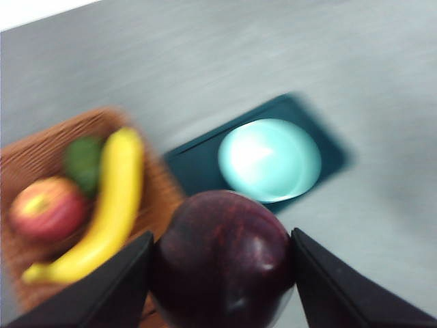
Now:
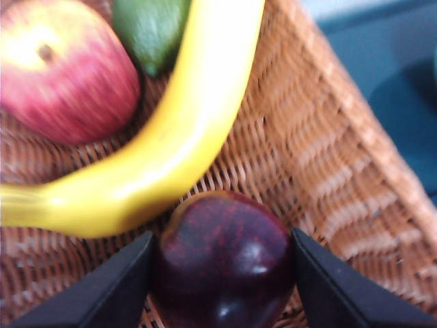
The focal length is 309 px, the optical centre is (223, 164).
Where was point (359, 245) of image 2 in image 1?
hidden
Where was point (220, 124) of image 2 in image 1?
[125, 220]
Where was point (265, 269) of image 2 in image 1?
moved
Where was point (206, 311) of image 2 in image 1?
moved
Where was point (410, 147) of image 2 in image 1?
hidden
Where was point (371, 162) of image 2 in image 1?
hidden
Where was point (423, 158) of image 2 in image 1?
hidden
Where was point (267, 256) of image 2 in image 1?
moved
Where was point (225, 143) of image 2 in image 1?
[133, 223]
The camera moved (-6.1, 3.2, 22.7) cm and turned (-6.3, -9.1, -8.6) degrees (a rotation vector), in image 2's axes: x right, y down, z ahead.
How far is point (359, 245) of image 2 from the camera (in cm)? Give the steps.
Same point in image 1: hidden, so can't triangulate
Depth ≈ 16.3 cm
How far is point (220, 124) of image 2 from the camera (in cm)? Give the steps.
Same point in image 1: (125, 220)
Lens distortion: small
With the camera's turn undone = (125, 220) rotated by (6.3, 9.1, 8.6) degrees = (173, 173)
Shift in y = 173 − 124 = 49 px
Pixels from centre = 173 − 164 = 9 px
Depth = (focal length × move down − pixels from centre × move ahead) / shift = (309 × 3.2 − 9 × 22.7) / 49 = (988.8 − 204.3) / 49 = 784.5 / 49 = 16.0 cm
